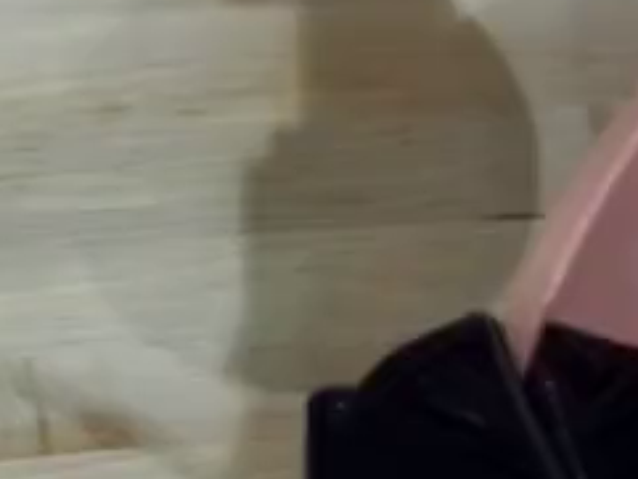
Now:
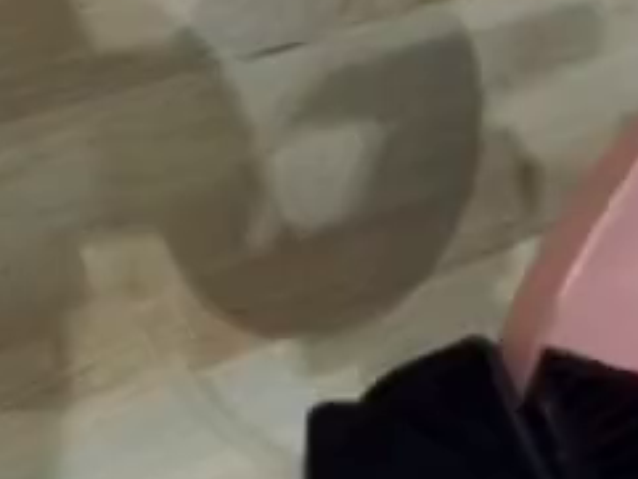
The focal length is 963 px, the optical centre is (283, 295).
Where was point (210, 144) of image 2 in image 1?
[423, 295]
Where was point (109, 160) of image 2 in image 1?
[319, 289]
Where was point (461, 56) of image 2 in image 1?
out of view
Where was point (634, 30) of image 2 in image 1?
out of view
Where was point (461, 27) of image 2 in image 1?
out of view
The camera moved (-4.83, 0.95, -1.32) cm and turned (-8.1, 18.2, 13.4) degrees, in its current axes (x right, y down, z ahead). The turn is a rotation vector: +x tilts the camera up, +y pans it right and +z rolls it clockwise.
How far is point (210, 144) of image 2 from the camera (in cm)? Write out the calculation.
Match in image 1: (423, 295)
Lens distortion: small
Corrected for the turn = (423, 295) rotated by (8.1, -18.2, -13.4) degrees = (96, 161)
Parallax in x = 96 - 210 = -114 px
Pixels from centre = 96 - 283 = -187 px
Depth = (focal length * move right - pixels from centre * move ahead) / parallax = (963 * (-4.83) - (-187) * (-1.32)) / (-114) = (-4651.29 - 246.84) / (-114) = -4898.13 / (-114) = 43.0 cm
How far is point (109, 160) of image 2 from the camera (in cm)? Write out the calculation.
Match in image 1: (319, 289)
Lens distortion: small
Corrected for the turn = (319, 289) rotated by (8.1, -18.2, -13.4) degrees = (-12, 177)
Parallax in x = -12 - 109 = -121 px
Pixels from centre = -12 - 283 = -295 px
Depth = (focal length * move right - pixels from centre * move ahead) / parallax = (963 * (-4.83) - (-295) * (-1.32)) / (-121) = (-4651.29 - 389.4) / (-121) = -5040.69 / (-121) = 41.7 cm
